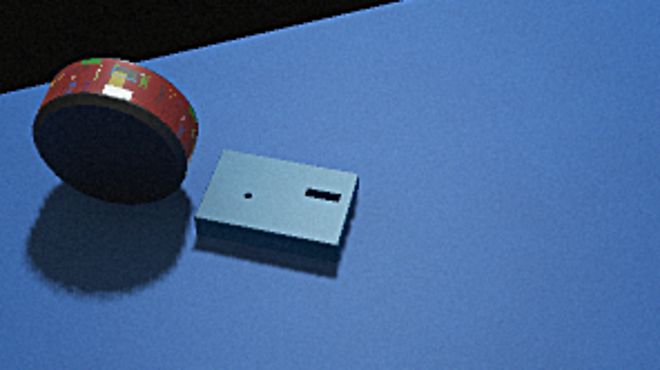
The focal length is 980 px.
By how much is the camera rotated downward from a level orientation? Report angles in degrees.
49 degrees
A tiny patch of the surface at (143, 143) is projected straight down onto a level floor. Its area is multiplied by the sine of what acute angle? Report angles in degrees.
0 degrees
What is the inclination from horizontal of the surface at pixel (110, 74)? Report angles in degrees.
4 degrees
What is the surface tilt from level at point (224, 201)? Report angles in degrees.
0 degrees
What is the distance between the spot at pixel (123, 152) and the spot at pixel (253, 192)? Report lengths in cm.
7 centimeters
